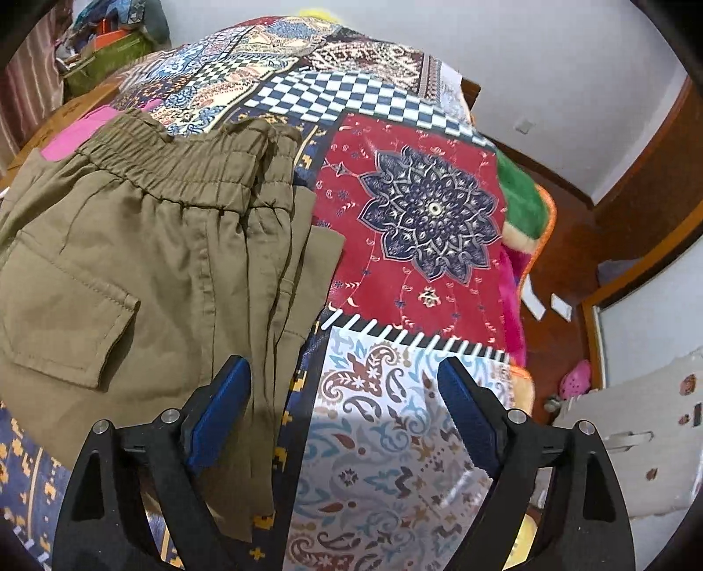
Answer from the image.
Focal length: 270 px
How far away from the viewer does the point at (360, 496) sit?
0.096 m.
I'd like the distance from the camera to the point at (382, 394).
0.129 m.
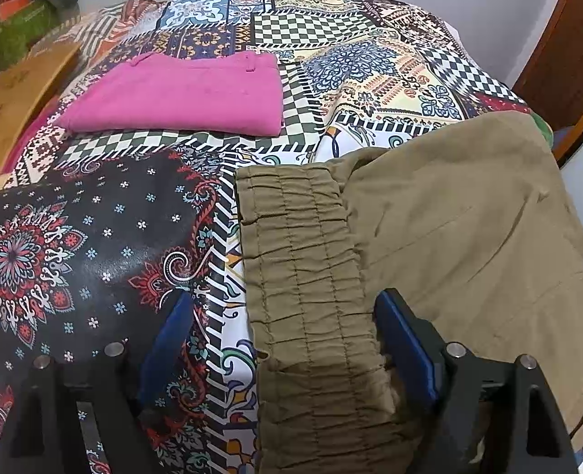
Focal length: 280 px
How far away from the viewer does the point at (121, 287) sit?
0.133 m.
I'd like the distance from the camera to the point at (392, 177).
0.161 m.
